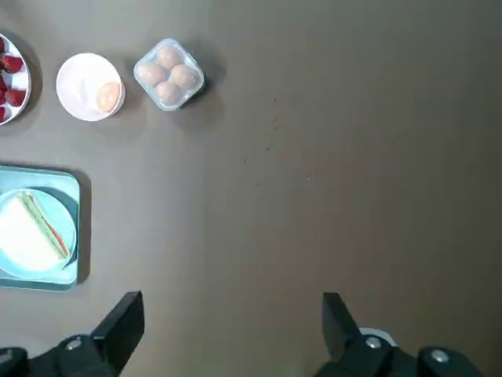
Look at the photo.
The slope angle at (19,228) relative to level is 6°.
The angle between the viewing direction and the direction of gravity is 7°.
